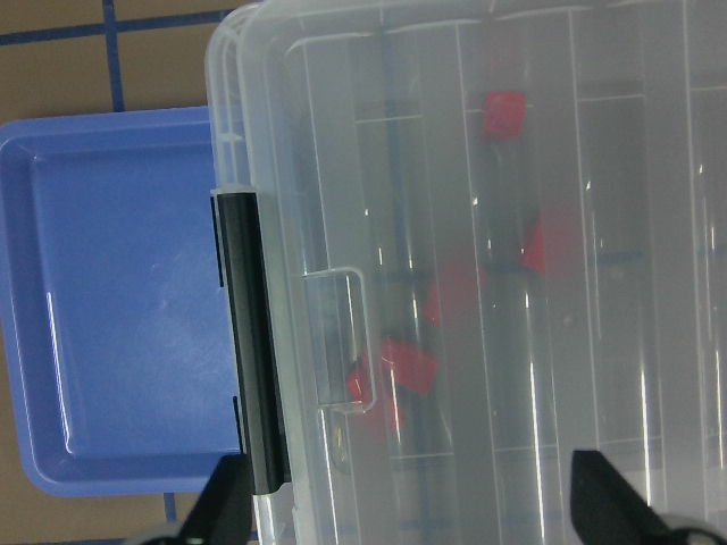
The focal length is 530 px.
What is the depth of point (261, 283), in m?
0.275
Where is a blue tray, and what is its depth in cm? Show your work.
Position in the image: (115, 307)
Opposite edges: (93, 116), (133, 493)
Size in the image = √((133 − 93)² + (493 − 116)²) = 379 px
Real size ≈ 33.6 cm
Depth = focal length × real size / size in the image = 530 × 33.6 / 379 = 47.0 cm
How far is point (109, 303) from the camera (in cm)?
47.7
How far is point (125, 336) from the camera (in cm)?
48.0
